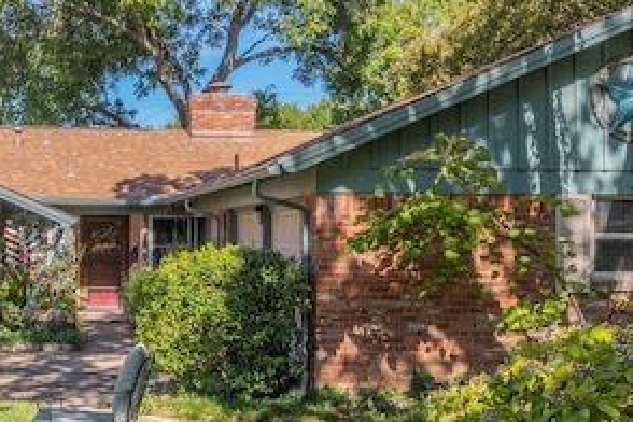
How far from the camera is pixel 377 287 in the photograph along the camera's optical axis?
952cm

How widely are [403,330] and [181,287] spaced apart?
264 centimetres

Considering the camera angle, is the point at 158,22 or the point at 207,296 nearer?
the point at 207,296

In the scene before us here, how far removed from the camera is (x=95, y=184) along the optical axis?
19.0 metres

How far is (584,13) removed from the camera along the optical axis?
21.4 m

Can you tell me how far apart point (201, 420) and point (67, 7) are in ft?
69.1

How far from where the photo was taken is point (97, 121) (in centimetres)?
3174

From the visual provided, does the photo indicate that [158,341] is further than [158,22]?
No

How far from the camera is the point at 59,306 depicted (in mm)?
15381

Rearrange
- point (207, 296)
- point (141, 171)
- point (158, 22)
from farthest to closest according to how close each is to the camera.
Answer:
point (158, 22)
point (141, 171)
point (207, 296)

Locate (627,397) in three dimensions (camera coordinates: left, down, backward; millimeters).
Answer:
(-2021, 1218, -5319)

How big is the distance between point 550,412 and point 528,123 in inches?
193

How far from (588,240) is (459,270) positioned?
1.87m

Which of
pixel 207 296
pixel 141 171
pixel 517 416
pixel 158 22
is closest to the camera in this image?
pixel 517 416

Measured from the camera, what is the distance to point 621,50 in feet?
32.5

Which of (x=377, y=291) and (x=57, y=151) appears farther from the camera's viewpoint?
(x=57, y=151)

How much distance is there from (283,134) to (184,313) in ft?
47.0

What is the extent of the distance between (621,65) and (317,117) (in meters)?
35.2

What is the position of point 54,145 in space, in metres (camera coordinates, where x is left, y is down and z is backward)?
(6.81, -1.69, -21.13)

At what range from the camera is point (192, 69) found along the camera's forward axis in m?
29.7

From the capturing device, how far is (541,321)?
22.1ft

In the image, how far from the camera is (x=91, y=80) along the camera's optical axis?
2901cm

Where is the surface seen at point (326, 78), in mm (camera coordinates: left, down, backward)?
(-316, -4694, -29659)
